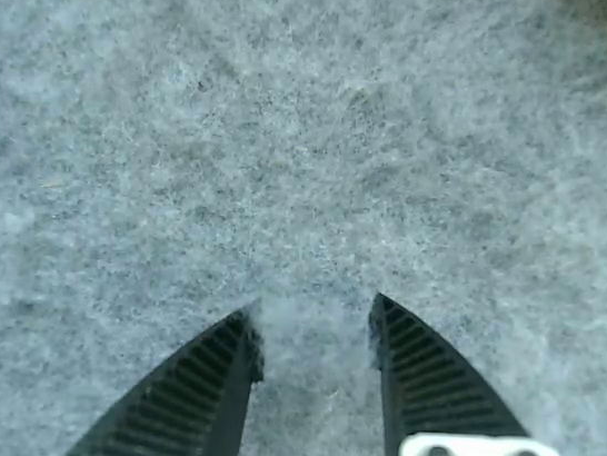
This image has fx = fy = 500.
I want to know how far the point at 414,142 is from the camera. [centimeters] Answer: Around 13.3 cm
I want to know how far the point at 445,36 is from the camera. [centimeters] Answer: Around 13.4 cm
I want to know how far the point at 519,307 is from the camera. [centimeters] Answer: Around 12.9 cm
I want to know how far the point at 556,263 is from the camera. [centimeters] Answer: Around 12.9 cm
